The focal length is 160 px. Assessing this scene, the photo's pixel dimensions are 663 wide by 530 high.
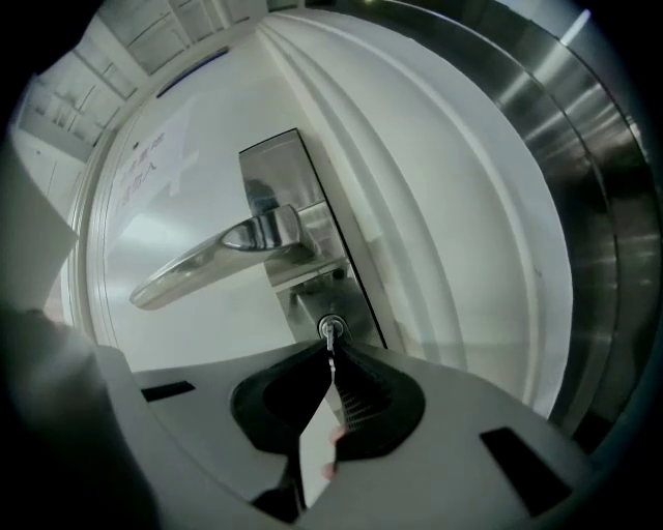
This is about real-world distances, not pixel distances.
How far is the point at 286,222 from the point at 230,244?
28 mm

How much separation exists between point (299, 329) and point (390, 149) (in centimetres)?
15.7

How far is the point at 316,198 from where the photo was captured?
12.5cm

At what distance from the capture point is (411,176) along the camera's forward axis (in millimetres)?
96

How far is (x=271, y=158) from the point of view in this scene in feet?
0.427

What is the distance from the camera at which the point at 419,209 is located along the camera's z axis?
9.6 cm

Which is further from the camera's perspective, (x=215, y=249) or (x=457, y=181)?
(x=457, y=181)

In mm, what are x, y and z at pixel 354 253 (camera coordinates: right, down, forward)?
(18, -8, 125)

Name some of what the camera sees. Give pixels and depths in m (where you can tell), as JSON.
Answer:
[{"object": "key", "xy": [329, 343]}, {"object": "lever handle", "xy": [208, 264], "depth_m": 0.065}, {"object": "steel lock plate", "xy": [282, 198], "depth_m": 0.128}]

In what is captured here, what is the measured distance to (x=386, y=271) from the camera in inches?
4.40

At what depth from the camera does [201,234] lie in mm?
135

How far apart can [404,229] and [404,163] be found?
5.0 cm

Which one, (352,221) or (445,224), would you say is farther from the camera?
(352,221)

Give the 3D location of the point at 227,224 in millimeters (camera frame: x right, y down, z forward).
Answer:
(-103, -39, 135)

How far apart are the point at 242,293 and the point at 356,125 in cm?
17.6

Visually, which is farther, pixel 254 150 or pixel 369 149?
pixel 254 150

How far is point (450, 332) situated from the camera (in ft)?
0.304

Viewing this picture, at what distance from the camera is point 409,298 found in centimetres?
10.2
